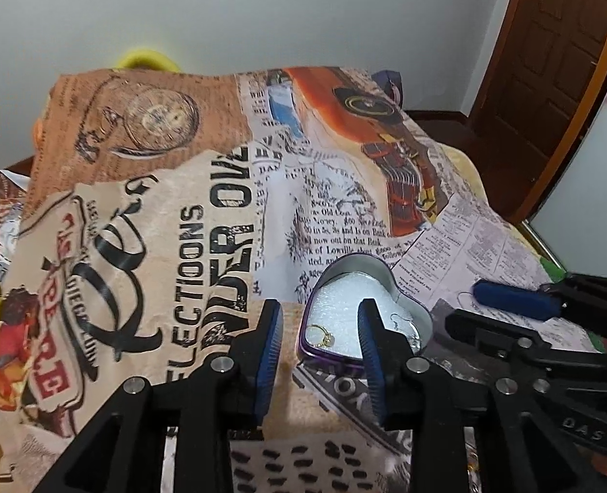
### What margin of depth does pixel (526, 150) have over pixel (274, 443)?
around 1277 millimetres

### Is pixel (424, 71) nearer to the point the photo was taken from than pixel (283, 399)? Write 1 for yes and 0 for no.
0

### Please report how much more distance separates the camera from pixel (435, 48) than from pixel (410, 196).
around 1016 millimetres

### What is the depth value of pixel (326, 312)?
around 227 millimetres

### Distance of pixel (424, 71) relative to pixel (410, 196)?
around 1633 millimetres

